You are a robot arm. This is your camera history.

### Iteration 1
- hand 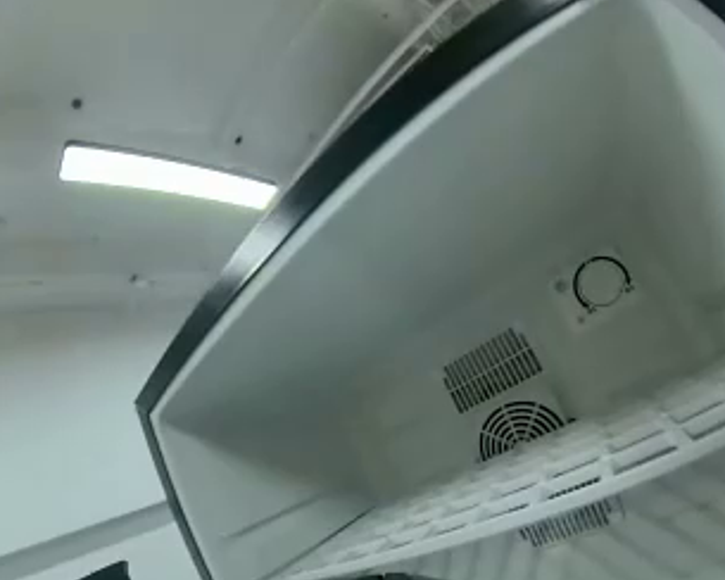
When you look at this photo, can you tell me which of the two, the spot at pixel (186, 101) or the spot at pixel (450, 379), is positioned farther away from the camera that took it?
The spot at pixel (186, 101).
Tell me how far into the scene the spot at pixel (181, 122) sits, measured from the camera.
2.28 meters.
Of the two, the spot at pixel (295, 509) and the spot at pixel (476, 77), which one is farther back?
The spot at pixel (295, 509).

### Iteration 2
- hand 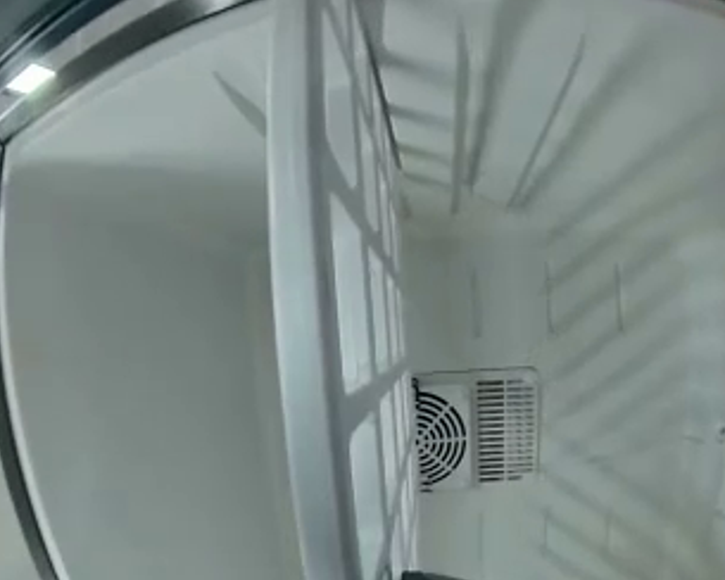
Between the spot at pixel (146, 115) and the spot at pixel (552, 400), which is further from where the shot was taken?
The spot at pixel (552, 400).
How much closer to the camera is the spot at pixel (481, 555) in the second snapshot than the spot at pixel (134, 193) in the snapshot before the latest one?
2.19 meters.
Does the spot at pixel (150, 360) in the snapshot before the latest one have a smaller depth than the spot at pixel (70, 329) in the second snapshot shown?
No.
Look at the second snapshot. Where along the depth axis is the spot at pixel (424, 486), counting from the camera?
0.25 meters.
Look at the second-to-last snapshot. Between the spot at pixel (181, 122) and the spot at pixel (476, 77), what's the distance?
2.67 meters.
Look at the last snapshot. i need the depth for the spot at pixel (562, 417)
0.25 meters.
